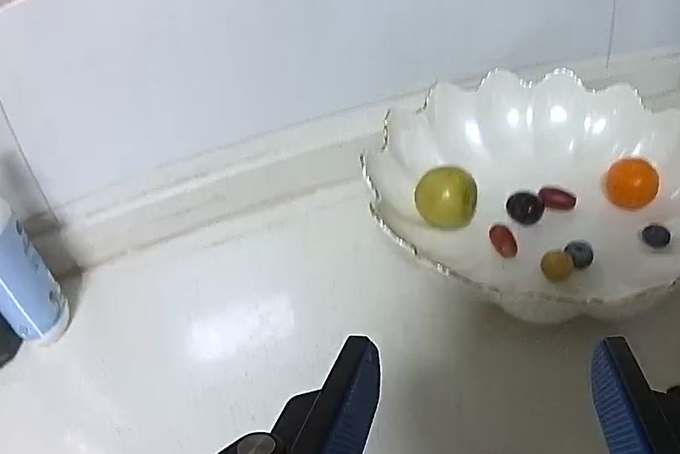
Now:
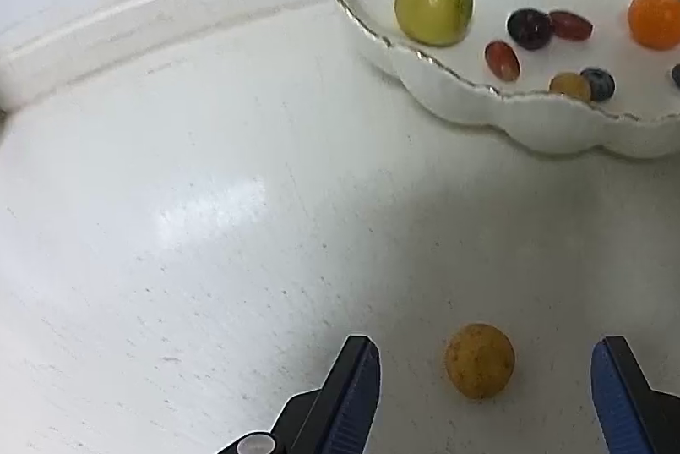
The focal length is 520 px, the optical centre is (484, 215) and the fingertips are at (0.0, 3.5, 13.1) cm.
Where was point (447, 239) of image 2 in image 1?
[464, 395]
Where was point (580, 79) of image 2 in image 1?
[564, 255]
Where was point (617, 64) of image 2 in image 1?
[597, 231]
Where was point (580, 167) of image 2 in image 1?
[567, 333]
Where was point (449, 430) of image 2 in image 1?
out of view
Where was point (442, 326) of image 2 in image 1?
out of view
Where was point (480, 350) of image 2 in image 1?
out of view
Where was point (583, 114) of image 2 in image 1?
[567, 287]
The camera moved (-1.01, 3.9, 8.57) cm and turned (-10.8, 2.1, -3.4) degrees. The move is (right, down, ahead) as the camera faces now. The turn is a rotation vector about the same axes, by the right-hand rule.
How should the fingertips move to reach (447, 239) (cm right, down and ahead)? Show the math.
In image 1: (464, 395)
Lens distortion: too large to triangulate
Depth by eye ≈ 23.7 cm
Right of the camera = (x - centre x) * depth / focal length = (447 - 484) * 23.7 / 520 = -1.7 cm
Down from the camera = (y - centre y) * depth / focal length = (239 - 215) * 23.7 / 520 = 1.1 cm
Offset = (right, down, depth) - fingertips = (-1.7, 1.1, 23.7) - (0.0, 3.5, 13.1) = (-1.7, -2.4, 10.6) cm
Is that point where the fingertips would close? no
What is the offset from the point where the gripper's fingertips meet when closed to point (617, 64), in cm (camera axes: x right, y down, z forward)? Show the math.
In image 1: (597, 231)
Lens distortion: too large to triangulate
Depth by eye ≈ 32.4 cm
Right of the camera ≈ 8.8 cm
Down from the camera ≈ -9.9 cm
Offset = (right, down, depth) - fingertips = (8.8, -9.9, 32.4) - (0.0, 3.5, 13.1) = (8.8, -13.4, 19.3) cm
Is that point where the fingertips would close? no
